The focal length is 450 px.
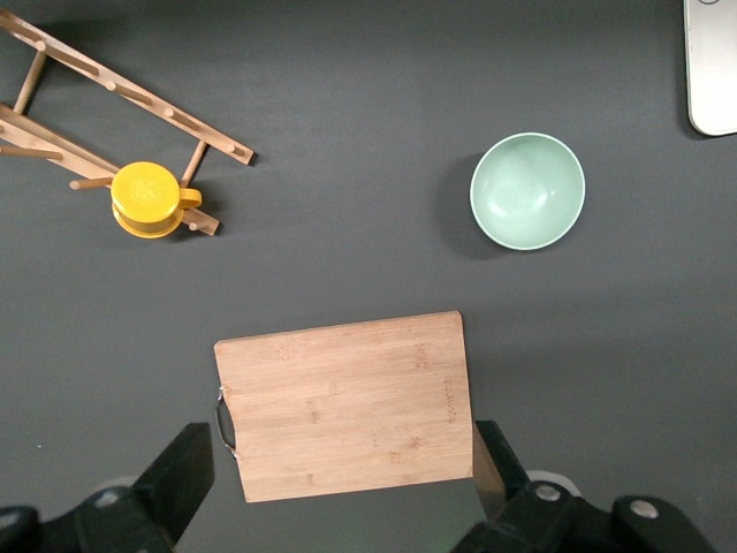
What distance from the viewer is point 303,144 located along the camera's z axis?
1.853ft

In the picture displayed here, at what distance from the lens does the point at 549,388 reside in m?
0.618

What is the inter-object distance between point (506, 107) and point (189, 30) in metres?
0.403

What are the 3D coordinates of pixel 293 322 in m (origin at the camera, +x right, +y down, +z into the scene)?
(-0.106, 0.055, 0.603)

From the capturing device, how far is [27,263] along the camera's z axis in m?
0.589

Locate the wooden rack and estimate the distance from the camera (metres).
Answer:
(71, 152), 0.523 metres

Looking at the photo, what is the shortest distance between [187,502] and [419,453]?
0.534m

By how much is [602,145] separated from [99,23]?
64.4cm

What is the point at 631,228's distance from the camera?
58.2 cm

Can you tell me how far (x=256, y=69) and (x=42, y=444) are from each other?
0.599 metres

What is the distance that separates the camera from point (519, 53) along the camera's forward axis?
0.547m

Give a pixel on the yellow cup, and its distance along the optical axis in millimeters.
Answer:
(147,199), 468 millimeters

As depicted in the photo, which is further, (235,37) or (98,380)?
(98,380)

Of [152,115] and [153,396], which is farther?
[153,396]

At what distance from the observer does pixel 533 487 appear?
108mm

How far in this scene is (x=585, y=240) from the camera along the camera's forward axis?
0.585 metres

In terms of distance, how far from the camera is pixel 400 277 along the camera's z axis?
0.593 meters

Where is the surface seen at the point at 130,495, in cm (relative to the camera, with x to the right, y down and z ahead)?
(-5.9, 5.2, 10.7)

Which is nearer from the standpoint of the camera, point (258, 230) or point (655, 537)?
point (655, 537)
